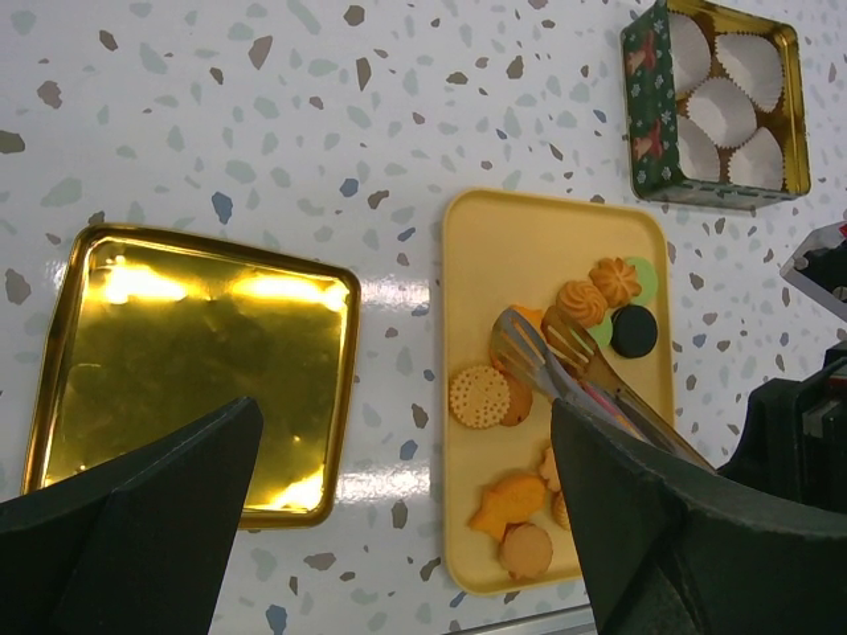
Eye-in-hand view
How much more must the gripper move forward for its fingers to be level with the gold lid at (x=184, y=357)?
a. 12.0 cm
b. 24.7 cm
a
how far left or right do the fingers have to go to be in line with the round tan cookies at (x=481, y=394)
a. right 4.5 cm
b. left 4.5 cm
a
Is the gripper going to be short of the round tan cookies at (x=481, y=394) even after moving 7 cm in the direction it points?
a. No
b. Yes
b
